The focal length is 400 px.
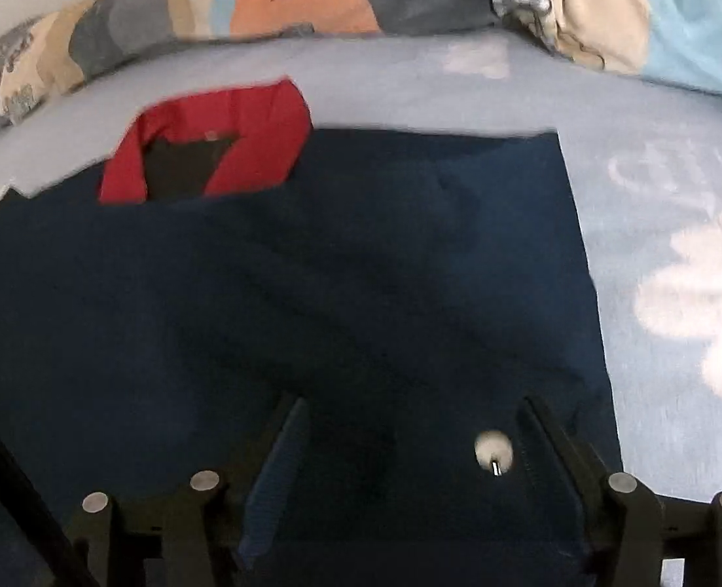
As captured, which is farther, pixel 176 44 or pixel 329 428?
pixel 176 44

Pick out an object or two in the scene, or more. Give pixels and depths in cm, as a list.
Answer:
- small silver button (494,446): 12.9 cm

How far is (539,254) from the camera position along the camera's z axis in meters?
0.170

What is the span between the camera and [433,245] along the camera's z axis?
0.612 feet

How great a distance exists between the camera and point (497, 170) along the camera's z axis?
0.652ft

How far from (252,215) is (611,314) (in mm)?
185

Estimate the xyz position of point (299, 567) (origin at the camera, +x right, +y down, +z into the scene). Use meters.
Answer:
(-0.023, 0.090, 0.110)

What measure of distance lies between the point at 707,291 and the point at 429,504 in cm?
18.2

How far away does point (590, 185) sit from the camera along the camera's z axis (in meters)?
0.209

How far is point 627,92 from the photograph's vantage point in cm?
27.8

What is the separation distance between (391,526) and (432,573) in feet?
0.071

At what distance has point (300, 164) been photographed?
23.3 cm

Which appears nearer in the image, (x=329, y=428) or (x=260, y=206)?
(x=329, y=428)

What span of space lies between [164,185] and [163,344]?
0.131 metres

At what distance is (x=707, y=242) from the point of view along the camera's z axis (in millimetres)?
173

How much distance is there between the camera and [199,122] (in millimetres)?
281

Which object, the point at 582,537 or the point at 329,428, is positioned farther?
the point at 329,428

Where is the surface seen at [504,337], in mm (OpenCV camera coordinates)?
(57, 18, 154)
